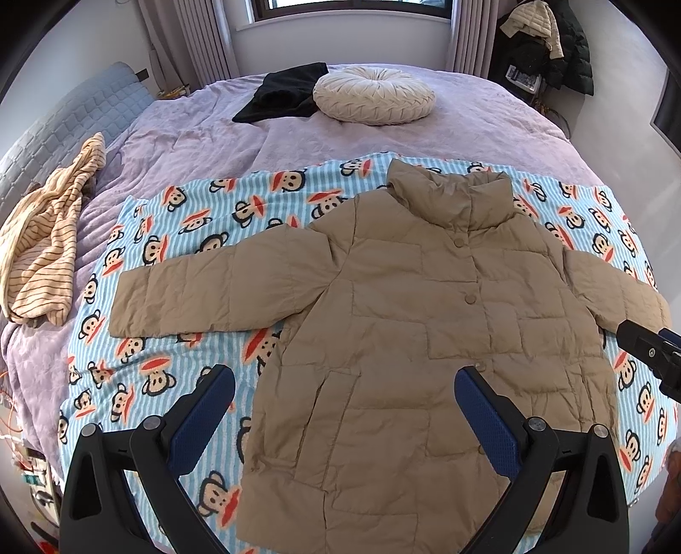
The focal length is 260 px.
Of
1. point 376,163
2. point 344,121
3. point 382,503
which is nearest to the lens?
point 382,503

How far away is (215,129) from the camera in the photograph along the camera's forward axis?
0.713m

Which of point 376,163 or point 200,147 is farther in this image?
point 200,147

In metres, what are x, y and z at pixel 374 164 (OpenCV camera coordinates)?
(0.066, -0.268, 0.509)

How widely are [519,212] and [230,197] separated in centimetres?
58.6

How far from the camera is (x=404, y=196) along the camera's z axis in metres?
0.409

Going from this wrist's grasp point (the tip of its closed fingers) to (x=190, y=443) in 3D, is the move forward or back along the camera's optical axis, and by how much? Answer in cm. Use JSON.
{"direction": "back", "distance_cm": 6.3}

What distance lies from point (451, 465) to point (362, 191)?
1.547 feet

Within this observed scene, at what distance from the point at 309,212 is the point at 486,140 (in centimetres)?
55.4

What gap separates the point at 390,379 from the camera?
11.58 inches

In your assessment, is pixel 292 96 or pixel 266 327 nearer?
pixel 266 327

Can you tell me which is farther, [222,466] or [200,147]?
[200,147]

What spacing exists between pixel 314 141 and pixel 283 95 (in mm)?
305

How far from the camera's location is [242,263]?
0.404m

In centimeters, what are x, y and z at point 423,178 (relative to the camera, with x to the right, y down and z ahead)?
(13.8, -19.3, 40.7)

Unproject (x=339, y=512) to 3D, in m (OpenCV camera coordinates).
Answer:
(-0.005, 0.247, 0.217)

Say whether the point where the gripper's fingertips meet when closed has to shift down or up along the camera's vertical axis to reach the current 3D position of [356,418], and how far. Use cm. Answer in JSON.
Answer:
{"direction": "down", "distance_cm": 10.9}

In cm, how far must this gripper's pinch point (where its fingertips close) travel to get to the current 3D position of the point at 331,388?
18.6

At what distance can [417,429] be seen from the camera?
10.09 inches

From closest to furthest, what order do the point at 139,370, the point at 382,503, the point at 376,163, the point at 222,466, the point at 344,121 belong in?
1. the point at 382,503
2. the point at 222,466
3. the point at 139,370
4. the point at 376,163
5. the point at 344,121

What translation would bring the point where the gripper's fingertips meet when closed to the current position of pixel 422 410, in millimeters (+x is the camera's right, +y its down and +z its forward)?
(89, 99, 136)

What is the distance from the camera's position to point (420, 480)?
226 millimetres

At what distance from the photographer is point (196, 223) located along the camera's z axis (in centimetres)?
47.4

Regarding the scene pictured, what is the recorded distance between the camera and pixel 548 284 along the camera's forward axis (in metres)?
0.343

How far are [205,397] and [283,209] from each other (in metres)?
0.444

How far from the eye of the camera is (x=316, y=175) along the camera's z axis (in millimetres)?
501

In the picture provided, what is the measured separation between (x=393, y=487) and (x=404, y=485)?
0.012m
